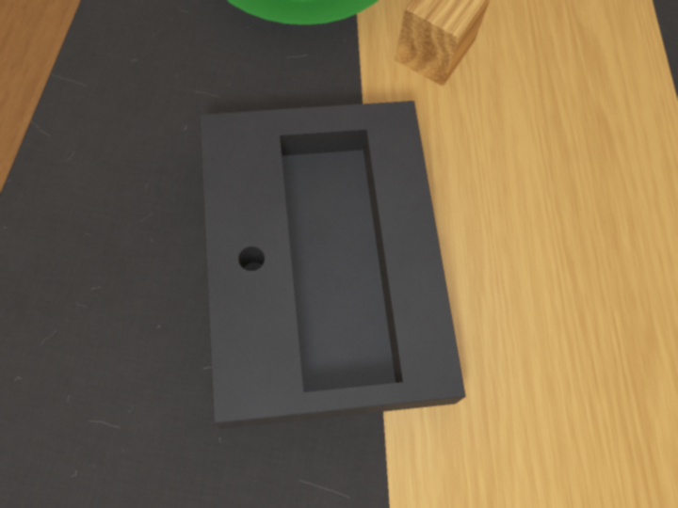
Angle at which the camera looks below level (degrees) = 69°
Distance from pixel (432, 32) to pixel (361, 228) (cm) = 12.6 centimetres
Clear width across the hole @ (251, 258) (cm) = 1.4 centimetres
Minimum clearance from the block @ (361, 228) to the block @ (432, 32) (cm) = 3.6 centimetres
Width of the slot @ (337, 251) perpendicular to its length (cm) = 5.2 centimetres
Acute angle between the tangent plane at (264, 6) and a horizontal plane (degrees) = 28°
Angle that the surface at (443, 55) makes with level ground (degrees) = 90°
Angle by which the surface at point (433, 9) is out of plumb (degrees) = 90°
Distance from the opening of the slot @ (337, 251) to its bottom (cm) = 2.5 centimetres
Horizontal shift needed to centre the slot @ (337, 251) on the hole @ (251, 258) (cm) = 4.7 centimetres
